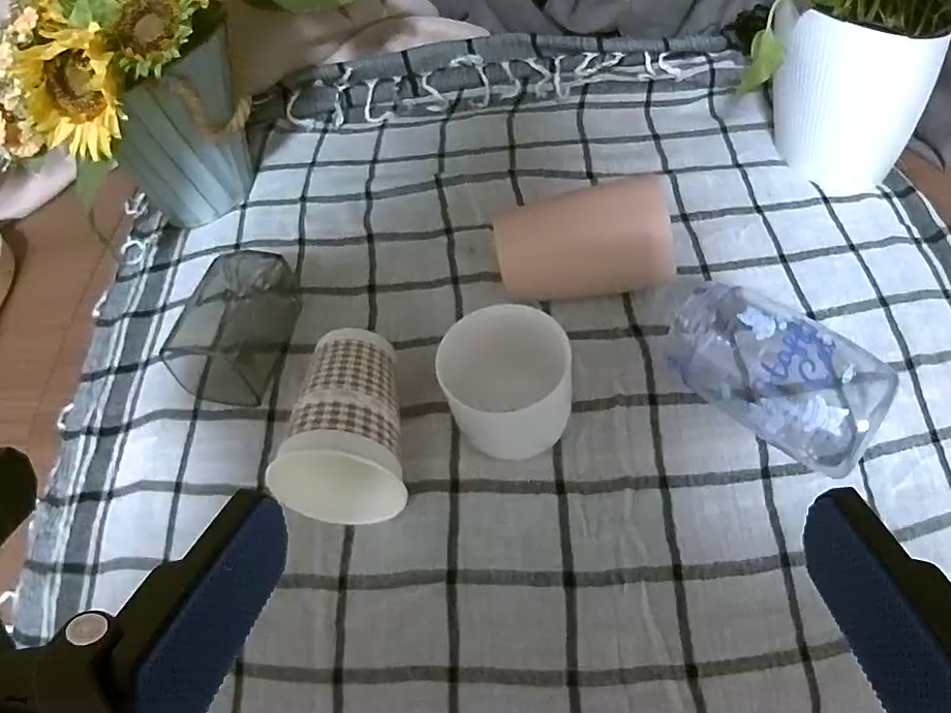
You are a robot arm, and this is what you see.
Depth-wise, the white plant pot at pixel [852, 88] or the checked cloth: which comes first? The checked cloth.
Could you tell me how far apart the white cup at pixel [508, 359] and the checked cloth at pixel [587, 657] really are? About 154 millimeters.
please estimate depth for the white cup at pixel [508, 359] About 317 millimeters.
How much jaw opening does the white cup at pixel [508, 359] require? About 65 millimeters.
